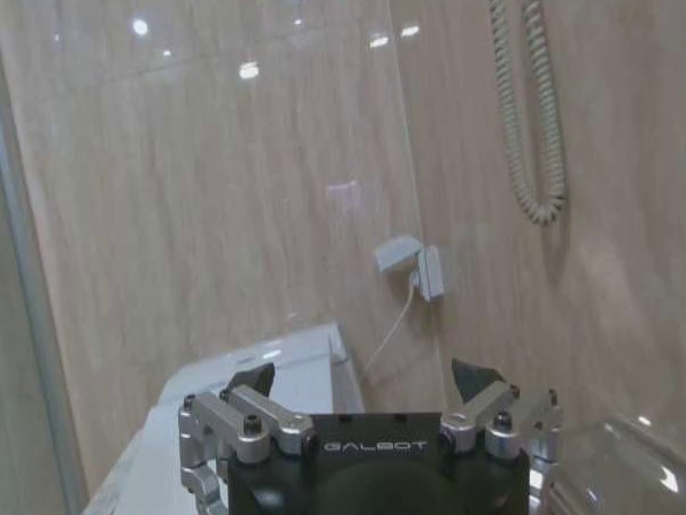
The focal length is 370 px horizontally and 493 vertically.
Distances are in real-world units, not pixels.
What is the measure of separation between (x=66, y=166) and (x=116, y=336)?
1.280ft

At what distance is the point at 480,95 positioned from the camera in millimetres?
624

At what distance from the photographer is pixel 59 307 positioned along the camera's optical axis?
1.060 m

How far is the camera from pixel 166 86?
1.075 m

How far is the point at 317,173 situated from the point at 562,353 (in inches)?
29.46

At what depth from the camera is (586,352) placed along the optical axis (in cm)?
42.7

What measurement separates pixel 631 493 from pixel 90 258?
1232 mm

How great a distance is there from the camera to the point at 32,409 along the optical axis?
1.023 meters

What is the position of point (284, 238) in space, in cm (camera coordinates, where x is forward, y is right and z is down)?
(107.0, -16.6, -4.1)

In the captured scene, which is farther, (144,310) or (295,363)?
(144,310)

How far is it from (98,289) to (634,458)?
3.963 ft

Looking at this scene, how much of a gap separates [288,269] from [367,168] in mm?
311

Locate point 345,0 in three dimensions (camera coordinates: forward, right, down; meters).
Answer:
(1.081, 0.007, -0.559)

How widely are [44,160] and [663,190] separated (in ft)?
4.465

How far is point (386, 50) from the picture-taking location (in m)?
1.078

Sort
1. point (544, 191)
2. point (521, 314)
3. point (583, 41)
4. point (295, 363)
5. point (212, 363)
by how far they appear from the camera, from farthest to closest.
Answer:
1. point (212, 363)
2. point (295, 363)
3. point (521, 314)
4. point (544, 191)
5. point (583, 41)

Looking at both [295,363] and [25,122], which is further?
[25,122]

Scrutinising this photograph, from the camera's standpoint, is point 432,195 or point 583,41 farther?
point 432,195

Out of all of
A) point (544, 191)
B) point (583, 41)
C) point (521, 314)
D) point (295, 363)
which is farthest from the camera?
point (295, 363)

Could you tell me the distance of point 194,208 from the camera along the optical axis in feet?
3.517

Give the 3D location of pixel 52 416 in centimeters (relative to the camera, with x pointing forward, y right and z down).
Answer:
(105.5, -81.7, 33.5)

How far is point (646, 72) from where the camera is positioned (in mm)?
304

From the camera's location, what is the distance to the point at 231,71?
1.078 meters
